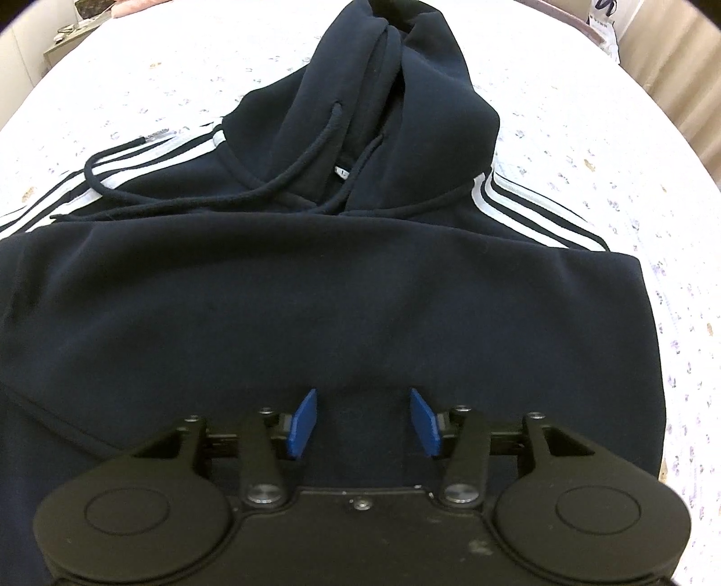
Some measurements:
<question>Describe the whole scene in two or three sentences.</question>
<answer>A dark hooded top with white stripes at the shoulders is spread out on a white cover with a small scattered print. A black gripper with blue-tipped fingers reaches in from the bottom of the view. Bits of furniture and a beige striped fabric show at the upper edges.</answer>
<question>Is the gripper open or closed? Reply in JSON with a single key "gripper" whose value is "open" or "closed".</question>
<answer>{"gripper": "open"}</answer>
<question>What's the distance from my viewpoint to the surface at x=100, y=329, in cm? A rough figure will do. Don't use digits.</question>
<answer>Thirteen centimetres</answer>
<question>Measure how much further back the white patterned bedspread at x=609, y=149 is relative to the surface at x=495, y=177. [cm] A rough figure will do. Don't use digits.</question>
<answer>Eight centimetres</answer>
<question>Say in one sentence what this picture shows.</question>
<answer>A dark hoodie with white stripes lies partly folded on a white patterned cover, with a black gripper in front of it.</answer>
<question>Tell me how far into the scene the dark navy hoodie at x=316, y=289 sits, measured from the camera. [cm] A rough figure will do. Don't use digits.</question>
<answer>Fifteen centimetres</answer>
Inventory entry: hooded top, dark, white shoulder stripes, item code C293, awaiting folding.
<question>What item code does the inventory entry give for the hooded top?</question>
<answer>Item code C293</answer>
